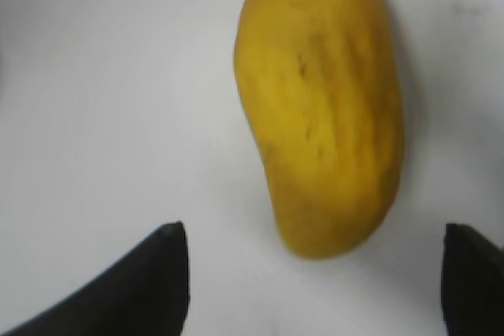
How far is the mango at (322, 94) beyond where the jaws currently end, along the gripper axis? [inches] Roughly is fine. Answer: Looks like 2 inches.
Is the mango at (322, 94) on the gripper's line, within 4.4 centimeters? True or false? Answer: True.
